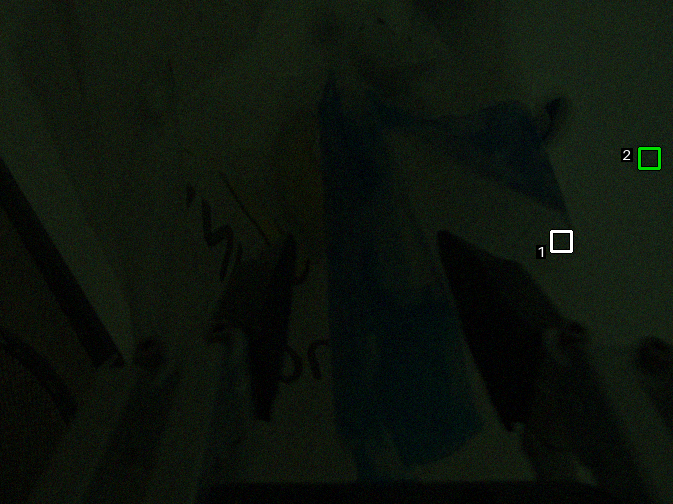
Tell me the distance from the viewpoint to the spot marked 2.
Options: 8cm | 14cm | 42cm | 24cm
24cm
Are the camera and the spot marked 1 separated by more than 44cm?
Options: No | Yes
No
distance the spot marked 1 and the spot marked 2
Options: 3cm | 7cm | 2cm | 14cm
7cm
